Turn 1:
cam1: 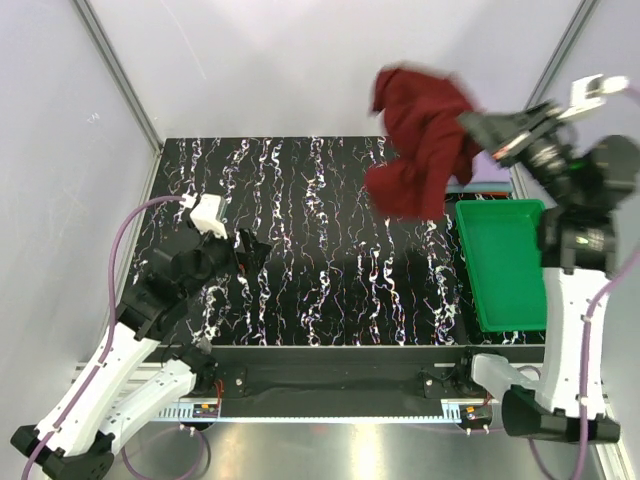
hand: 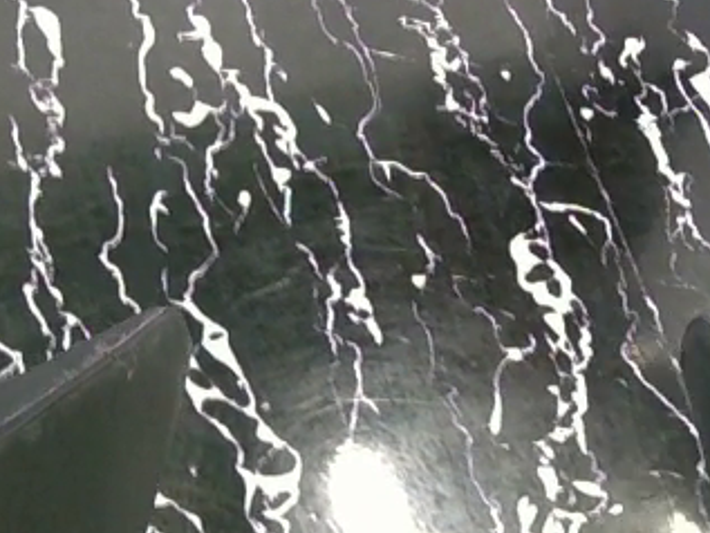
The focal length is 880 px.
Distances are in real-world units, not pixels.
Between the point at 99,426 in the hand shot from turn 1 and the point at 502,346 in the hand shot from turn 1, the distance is thirty-one centimetres.
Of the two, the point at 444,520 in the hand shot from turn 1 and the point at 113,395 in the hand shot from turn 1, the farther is the point at 444,520 in the hand shot from turn 1.
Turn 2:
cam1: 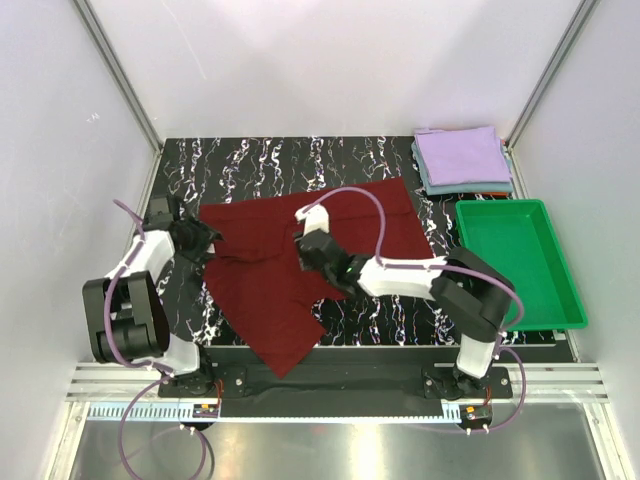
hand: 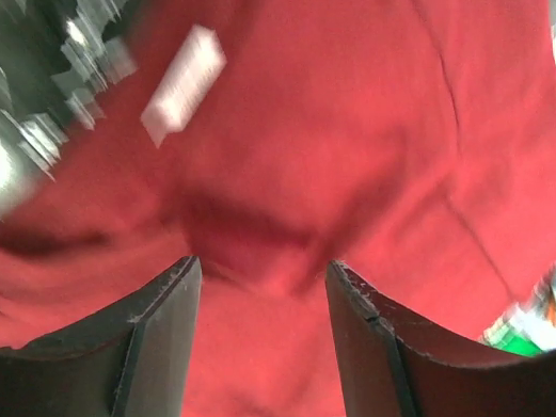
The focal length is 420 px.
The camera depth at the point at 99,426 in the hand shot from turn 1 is twelve centimetres.
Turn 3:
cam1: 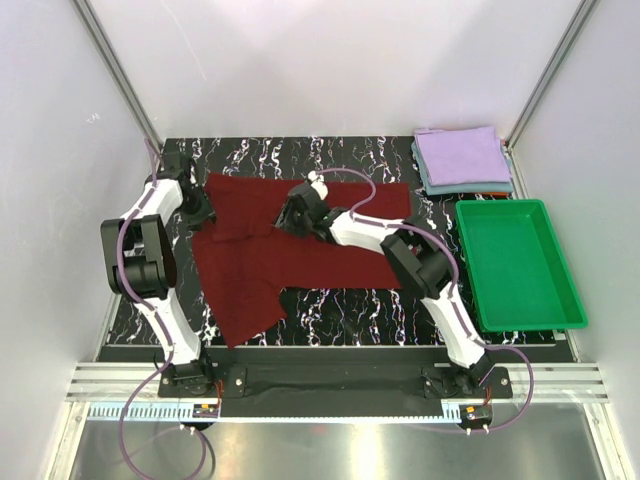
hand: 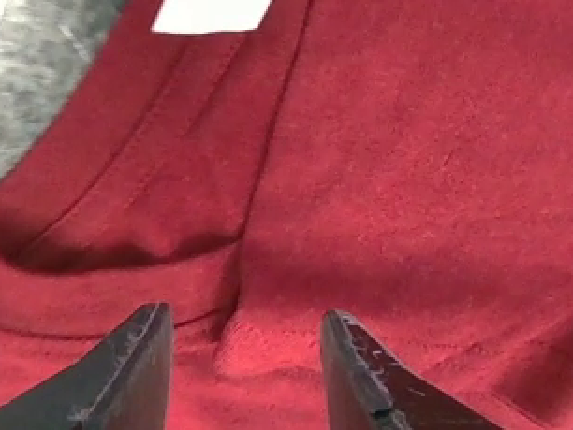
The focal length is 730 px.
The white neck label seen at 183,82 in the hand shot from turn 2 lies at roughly fifteen centimetres from the camera.
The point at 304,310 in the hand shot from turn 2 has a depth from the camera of twenty-eight centimetres.
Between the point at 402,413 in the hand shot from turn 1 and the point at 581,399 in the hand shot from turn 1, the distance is nine centimetres.
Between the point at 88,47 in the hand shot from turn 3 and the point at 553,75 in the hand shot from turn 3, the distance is eleven centimetres.
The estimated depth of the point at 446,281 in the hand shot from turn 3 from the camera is twenty centimetres.
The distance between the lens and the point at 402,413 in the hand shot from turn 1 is forty centimetres.
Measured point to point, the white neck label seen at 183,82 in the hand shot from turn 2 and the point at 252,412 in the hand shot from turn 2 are twenty-six centimetres apart.
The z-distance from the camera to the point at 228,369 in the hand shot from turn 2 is twenty-seven centimetres.
